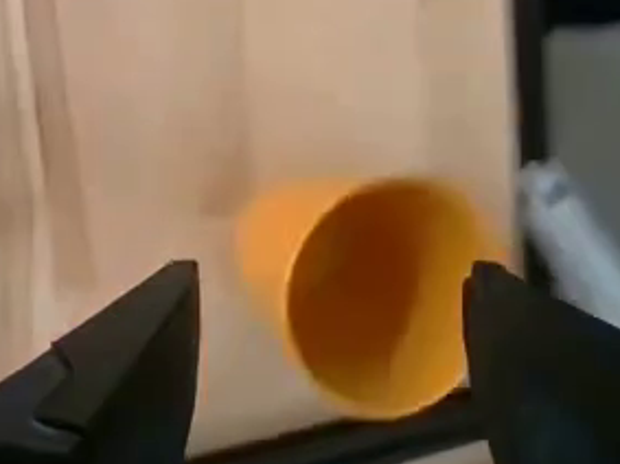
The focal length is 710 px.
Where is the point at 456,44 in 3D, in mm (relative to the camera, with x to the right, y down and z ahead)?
(73, -94, 350)

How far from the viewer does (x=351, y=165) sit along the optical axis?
1.111 feet

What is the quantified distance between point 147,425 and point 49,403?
1.5 cm

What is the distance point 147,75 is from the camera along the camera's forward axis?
11.53 inches

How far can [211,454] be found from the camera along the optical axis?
13.18 inches

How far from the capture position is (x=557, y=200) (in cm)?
39.1

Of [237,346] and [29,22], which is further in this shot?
[237,346]

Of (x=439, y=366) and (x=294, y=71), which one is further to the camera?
(x=294, y=71)

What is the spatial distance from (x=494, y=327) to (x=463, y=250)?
6.34 inches

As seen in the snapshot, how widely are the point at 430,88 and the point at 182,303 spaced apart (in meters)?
0.281

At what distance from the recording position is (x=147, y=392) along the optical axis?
0.076 m

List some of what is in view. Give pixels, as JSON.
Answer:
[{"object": "cup", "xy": [371, 294]}]

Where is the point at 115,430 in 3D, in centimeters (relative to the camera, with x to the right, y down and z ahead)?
(-1.8, 1.8, 6.6)

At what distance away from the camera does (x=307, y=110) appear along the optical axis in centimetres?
32.5

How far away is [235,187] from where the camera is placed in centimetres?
31.7

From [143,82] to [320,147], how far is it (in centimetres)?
8.7

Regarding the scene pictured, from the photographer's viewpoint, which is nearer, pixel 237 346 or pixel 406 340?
pixel 406 340

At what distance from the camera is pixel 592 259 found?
390mm
